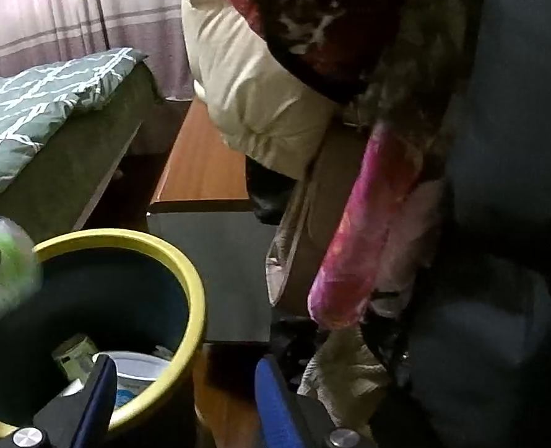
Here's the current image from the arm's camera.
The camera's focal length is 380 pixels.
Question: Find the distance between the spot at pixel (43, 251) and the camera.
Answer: 13.2 inches.

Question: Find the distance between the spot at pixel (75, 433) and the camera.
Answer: 2.6 inches.

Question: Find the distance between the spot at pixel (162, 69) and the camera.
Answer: 105.0 inches.

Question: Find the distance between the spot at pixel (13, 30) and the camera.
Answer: 90.6 inches.

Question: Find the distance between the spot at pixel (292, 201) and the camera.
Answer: 13.0 inches.

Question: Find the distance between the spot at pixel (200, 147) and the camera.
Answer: 32.1 inches.

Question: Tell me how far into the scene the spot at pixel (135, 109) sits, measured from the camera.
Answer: 70.0 inches.

